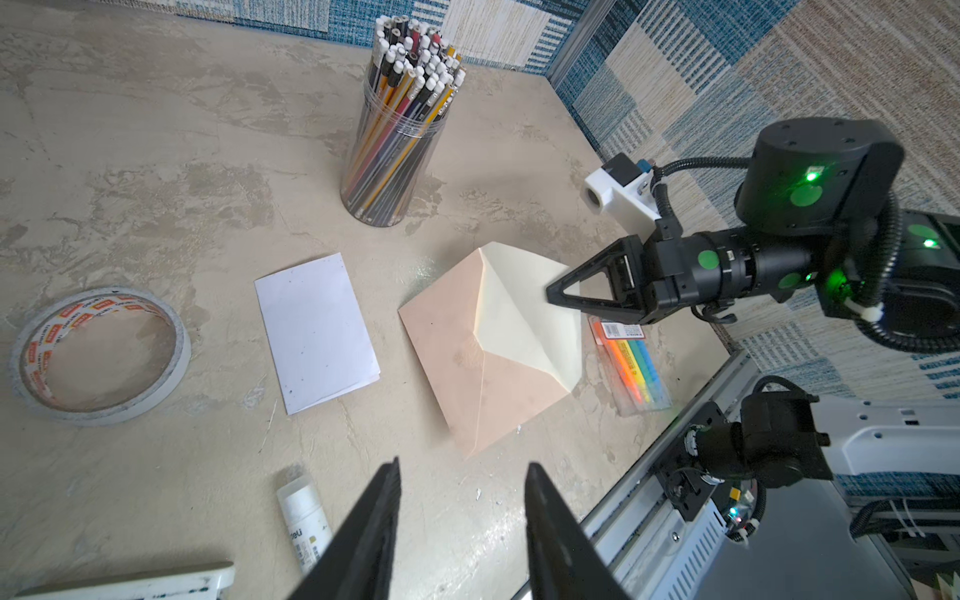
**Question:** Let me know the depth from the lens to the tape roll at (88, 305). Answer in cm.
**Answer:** approx. 25.0 cm

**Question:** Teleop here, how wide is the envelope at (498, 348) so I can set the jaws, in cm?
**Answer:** approx. 15.6 cm

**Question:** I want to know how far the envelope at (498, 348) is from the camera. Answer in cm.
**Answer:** approx. 30.9 cm

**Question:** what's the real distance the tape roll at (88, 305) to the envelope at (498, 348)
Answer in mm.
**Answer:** approx. 319 mm

